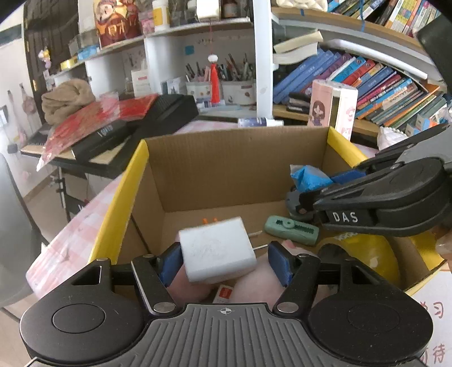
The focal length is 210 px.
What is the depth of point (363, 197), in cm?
9.0
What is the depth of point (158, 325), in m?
0.051
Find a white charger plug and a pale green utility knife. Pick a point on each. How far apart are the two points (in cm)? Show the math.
White charger plug: at (217, 251), depth ≈ 13.3 cm
Pale green utility knife: at (292, 230), depth ≈ 24.3 cm
Offset across the image ≈ 8.5 cm
Depth offset = 24.3 - 13.3 = 11.0 cm
Total distance = sqrt(offset across the image^2 + depth offset^2) = sqrt(8.5^2 + 11.0^2) = 13.9 cm
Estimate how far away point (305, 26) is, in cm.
42.4
